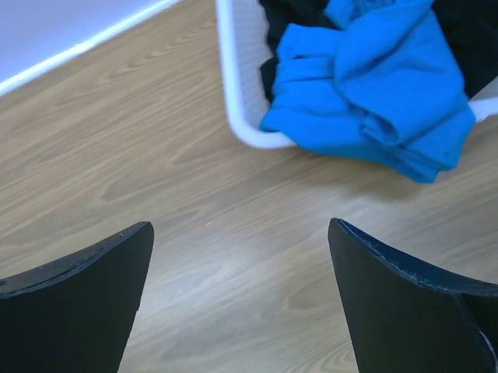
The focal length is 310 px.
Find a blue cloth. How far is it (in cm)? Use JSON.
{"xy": [369, 91], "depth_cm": 24.0}
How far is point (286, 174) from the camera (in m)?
0.362
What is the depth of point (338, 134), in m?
0.246
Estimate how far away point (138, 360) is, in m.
0.353
